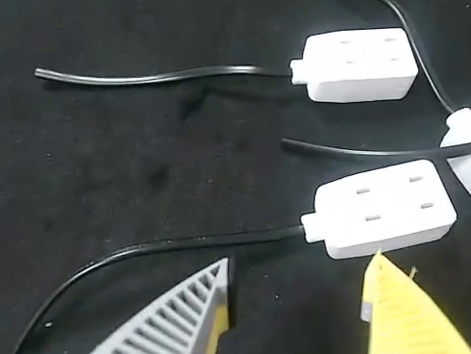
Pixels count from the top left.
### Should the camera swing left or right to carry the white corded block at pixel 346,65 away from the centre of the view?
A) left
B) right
A)

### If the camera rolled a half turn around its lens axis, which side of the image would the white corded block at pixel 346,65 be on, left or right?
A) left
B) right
A)

